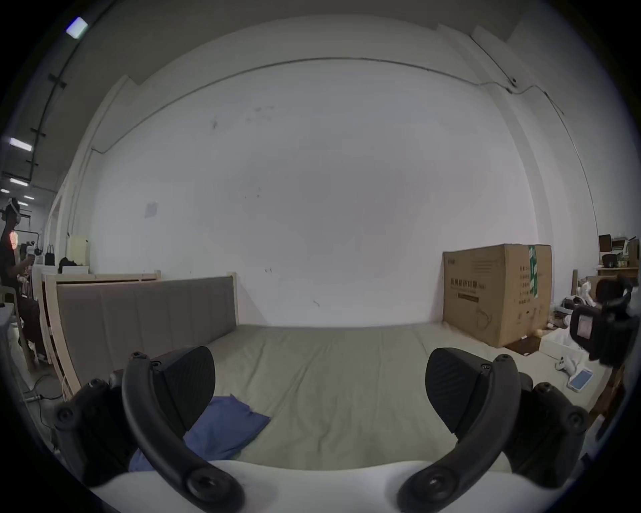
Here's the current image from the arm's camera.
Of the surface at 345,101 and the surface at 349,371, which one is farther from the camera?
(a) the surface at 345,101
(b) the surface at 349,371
a
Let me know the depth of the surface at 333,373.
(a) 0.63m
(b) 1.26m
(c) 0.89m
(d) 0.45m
a
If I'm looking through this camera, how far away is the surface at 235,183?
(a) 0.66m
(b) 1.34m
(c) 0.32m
b
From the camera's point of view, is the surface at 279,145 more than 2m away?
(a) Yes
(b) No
b
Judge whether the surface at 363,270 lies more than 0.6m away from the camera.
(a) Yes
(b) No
a
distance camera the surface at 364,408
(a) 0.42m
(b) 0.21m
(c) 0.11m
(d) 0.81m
a
